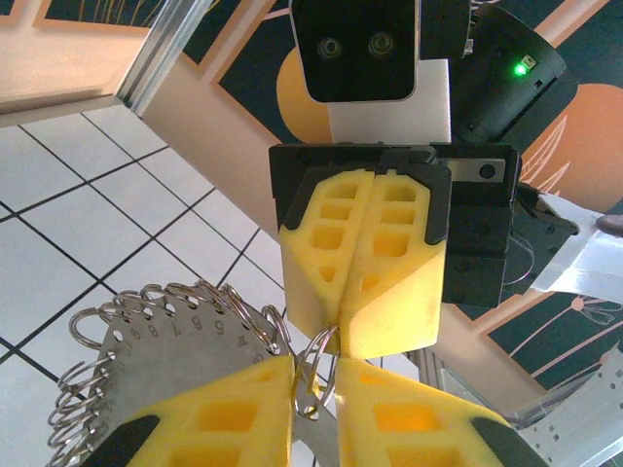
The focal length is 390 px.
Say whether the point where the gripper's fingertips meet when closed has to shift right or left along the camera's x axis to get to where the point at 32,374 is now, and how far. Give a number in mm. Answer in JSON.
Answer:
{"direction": "left", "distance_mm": 216}

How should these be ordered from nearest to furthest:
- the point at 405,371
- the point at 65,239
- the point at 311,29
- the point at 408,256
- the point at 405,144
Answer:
the point at 408,256, the point at 311,29, the point at 405,144, the point at 65,239, the point at 405,371

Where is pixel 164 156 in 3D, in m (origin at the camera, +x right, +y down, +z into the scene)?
(-0.228, -0.124, 0.600)

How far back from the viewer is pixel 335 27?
0.431 ft

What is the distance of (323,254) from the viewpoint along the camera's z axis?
0.364 ft

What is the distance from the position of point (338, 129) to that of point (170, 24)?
1.860 feet

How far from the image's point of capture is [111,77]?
607 mm

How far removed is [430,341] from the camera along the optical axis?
0.115m

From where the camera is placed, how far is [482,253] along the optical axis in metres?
0.160

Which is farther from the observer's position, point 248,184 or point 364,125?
point 248,184

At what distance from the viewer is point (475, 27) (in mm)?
195

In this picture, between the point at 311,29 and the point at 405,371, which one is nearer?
the point at 311,29

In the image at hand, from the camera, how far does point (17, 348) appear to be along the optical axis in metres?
0.299

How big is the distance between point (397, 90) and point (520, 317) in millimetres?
743

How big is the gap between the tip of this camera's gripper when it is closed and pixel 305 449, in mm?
391

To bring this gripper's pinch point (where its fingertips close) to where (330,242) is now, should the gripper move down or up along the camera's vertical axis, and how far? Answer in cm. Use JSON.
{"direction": "up", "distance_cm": 3.2}

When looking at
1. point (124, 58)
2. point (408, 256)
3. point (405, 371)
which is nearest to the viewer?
point (408, 256)

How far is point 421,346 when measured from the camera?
0.372 feet

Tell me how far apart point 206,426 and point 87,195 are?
0.456 metres

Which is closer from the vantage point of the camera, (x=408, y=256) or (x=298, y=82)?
(x=408, y=256)

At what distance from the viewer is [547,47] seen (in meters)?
0.182

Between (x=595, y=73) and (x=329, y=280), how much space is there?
655mm

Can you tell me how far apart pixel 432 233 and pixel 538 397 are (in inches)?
35.94

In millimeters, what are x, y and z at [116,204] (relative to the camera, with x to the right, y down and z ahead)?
(-235, -38, 466)

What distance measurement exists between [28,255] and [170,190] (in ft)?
0.754

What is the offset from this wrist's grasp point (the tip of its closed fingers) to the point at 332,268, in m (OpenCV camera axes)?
(0.005, -0.025, 0.013)

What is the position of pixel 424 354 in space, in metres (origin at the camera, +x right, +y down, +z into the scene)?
(0.236, 0.243, 0.784)
